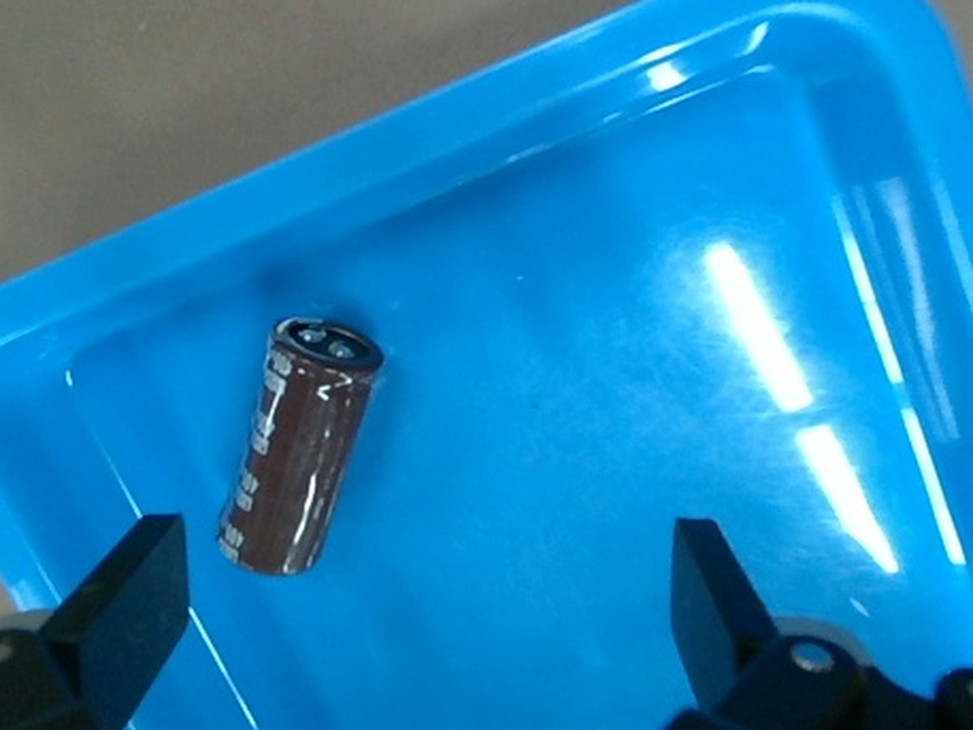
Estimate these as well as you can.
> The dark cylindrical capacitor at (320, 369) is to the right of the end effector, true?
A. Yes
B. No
B.
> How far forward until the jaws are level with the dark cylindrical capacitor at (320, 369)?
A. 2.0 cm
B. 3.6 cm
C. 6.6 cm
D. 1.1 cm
B.
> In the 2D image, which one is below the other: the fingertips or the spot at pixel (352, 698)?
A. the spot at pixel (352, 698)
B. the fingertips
A.
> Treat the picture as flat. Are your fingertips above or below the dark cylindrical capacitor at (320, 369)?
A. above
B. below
B.
